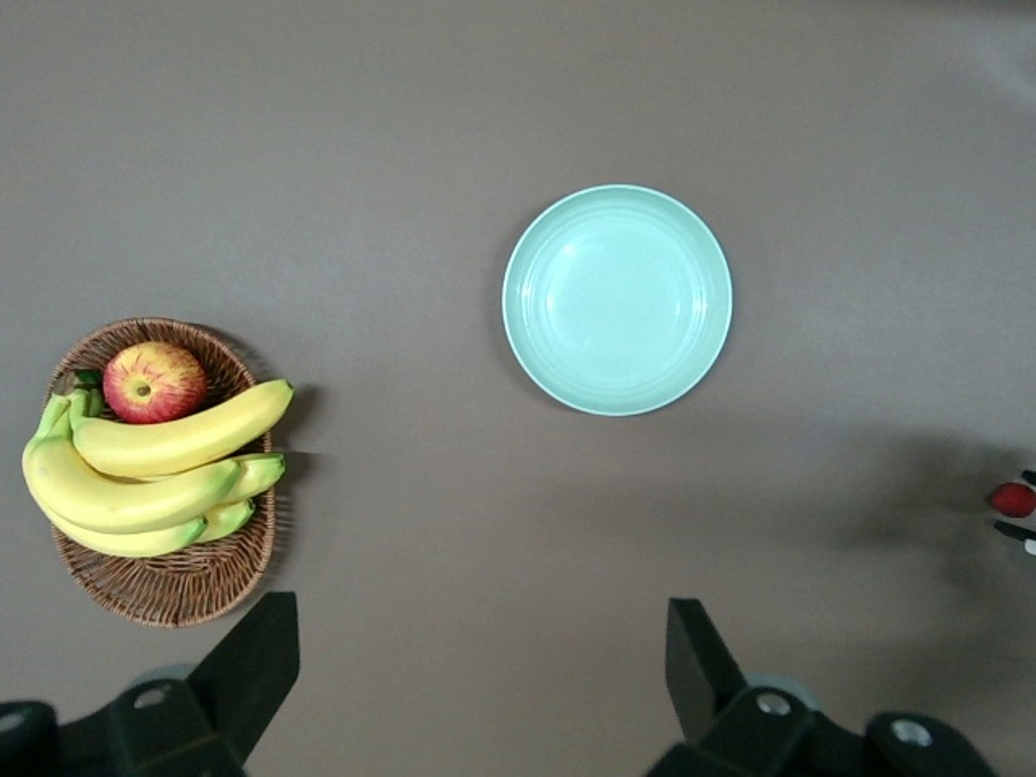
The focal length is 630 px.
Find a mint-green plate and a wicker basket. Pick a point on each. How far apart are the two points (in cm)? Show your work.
Mint-green plate: at (617, 300), depth ~ 56.2 cm
Wicker basket: at (156, 591), depth ~ 57.7 cm
Gap across the image ~ 50.2 cm
Depth gap = 57.7 - 56.2 = 1.5 cm
Distance = sqrt(gap across the image**2 + depth gap**2) = sqrt(50.2**2 + 1.5**2) = 50.2 cm
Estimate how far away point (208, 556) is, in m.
0.581
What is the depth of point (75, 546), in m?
0.563
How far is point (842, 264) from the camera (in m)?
0.561
